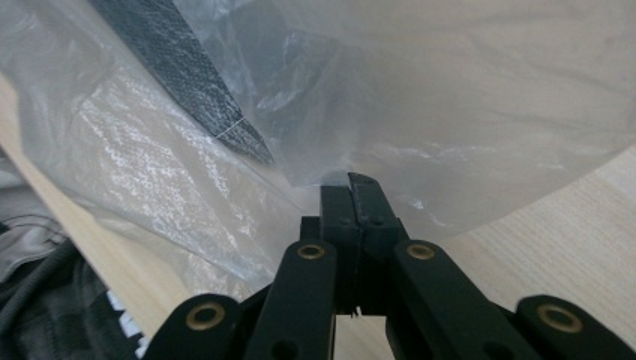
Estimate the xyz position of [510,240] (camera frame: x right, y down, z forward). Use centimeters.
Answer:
(8.1, 2.5, 13.6)

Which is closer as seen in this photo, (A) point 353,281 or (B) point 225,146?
(A) point 353,281

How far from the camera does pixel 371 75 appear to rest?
151mm

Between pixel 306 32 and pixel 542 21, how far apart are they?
0.352 ft

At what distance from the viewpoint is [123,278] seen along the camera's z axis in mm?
158

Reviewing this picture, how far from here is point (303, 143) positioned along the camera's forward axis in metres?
0.15

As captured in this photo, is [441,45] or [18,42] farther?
[18,42]

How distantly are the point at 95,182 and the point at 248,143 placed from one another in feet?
0.27

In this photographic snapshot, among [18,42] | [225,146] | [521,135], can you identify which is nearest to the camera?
[521,135]

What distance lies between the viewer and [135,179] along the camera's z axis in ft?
0.51

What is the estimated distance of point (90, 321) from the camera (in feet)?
0.59

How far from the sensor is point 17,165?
0.585 ft

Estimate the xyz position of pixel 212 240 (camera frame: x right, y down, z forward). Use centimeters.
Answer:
(-4.6, 2.6, 14.3)

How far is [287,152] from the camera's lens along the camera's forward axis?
15.0 cm

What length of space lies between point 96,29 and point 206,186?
4.45 inches

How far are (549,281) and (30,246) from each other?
11.16 inches

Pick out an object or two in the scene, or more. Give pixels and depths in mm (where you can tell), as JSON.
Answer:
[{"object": "dark block", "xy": [188, 83], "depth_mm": 161}, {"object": "film", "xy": [450, 98]}]

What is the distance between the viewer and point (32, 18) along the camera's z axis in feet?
0.60
